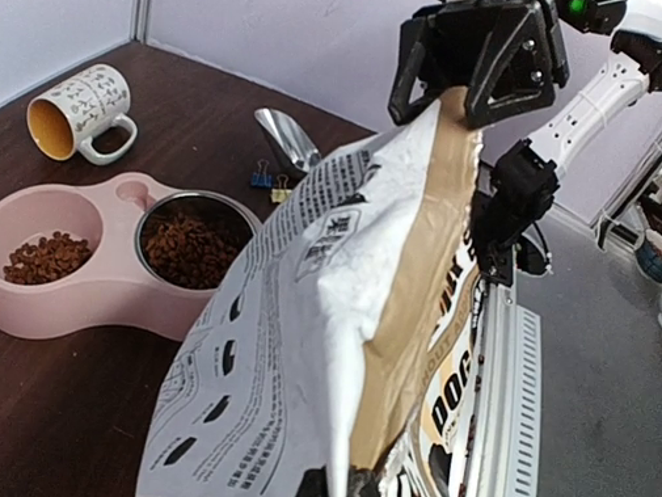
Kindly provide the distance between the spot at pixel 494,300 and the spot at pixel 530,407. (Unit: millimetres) 149 millimetres
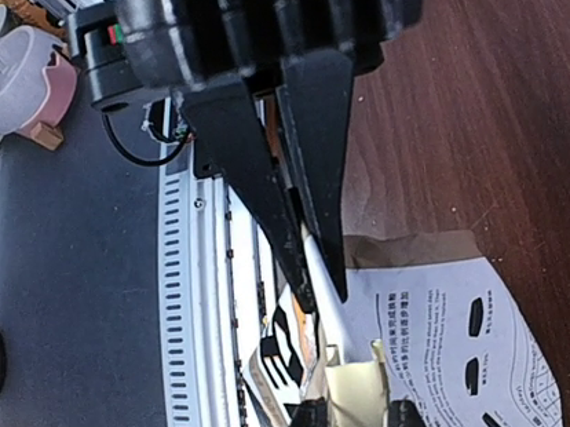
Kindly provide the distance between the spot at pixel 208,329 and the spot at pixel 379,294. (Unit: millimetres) 292 millimetres
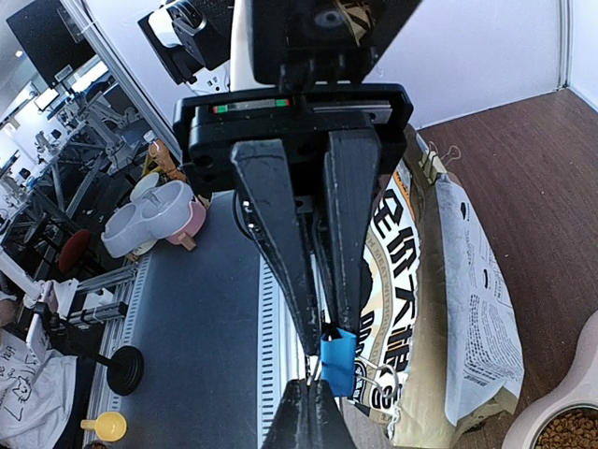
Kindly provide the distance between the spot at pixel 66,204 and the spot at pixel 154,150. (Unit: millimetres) 3340 millimetres
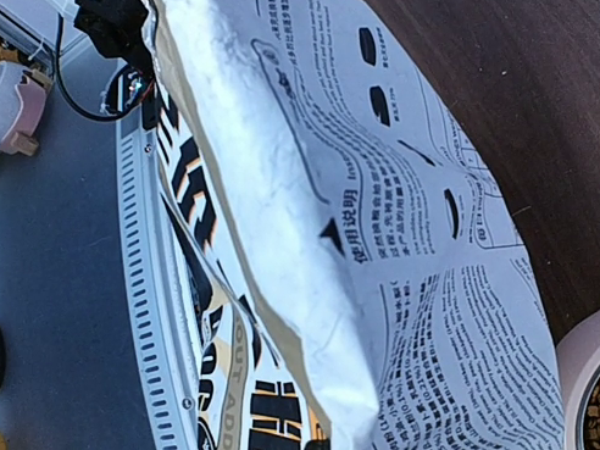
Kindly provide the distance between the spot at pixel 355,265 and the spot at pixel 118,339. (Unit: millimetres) 374 millimetres
